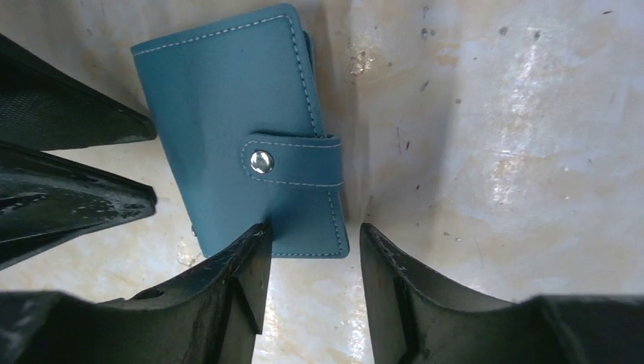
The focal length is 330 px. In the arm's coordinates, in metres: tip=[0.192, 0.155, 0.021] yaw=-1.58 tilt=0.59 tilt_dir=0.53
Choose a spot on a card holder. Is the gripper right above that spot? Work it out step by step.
Card holder: at (226, 72)
Going straight down, the gripper lands at: (313, 229)
Error right in the picture ≈ -0.029 m
Error up in the picture ≈ 0.068 m
Picture right, in the arm's axes = (cos(yaw), sin(yaw)) = (cos(-1.58), sin(-1.58)) = (-0.009, -1.000)
Picture up, in the arm's axes = (-sin(yaw), cos(yaw)) = (1.000, -0.009)
Move = error right * picture right + error up * picture up = -0.029 * (-0.009, -1.000) + 0.068 * (1.000, -0.009) = (0.068, 0.028) m
Goal = tip + move = (0.192, 0.155) + (0.068, 0.028) = (0.260, 0.183) m
Length of the move = sqrt(0.068^2 + 0.028^2) = 0.074 m
Lined up (within 0.02 m)? 0.074 >= 0.02, so no
